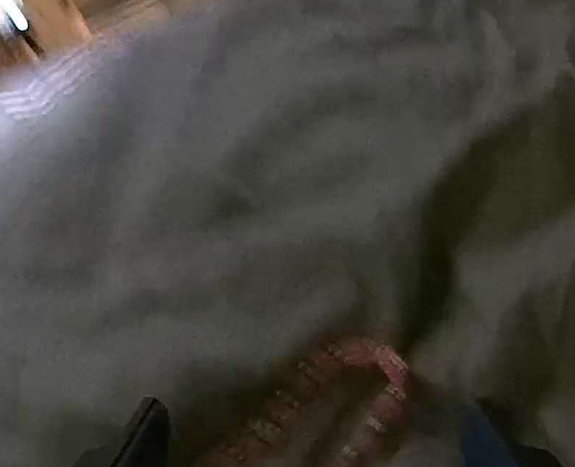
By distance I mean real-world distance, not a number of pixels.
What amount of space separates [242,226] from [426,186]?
0.081 meters

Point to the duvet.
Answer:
(391, 150)

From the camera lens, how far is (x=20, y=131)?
15.62 inches

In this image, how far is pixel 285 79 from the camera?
27.5 centimetres

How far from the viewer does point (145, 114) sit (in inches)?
12.12

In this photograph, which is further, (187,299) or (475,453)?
(187,299)

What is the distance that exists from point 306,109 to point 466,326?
0.158 m

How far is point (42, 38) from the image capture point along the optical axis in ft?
2.471

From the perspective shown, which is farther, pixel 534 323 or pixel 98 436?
pixel 98 436

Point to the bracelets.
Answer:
(305, 446)

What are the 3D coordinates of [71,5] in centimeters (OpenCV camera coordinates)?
(-42.7, -46.1, 72.9)

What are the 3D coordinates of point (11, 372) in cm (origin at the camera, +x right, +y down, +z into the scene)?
(-13.7, 6.3, 18.2)

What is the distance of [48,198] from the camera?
27.4 centimetres

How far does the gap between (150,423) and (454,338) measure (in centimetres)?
9.0

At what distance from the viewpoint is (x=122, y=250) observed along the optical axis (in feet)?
0.729

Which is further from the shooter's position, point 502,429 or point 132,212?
point 132,212

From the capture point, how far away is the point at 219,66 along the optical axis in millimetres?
321

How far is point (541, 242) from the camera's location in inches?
5.26

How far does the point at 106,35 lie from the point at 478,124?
2.575 ft
